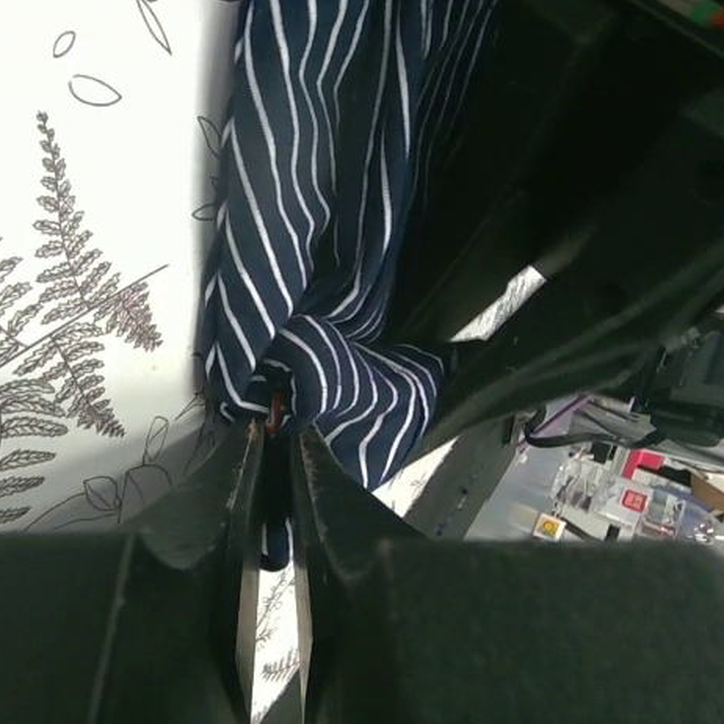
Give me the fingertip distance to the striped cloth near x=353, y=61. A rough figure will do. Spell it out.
three inches

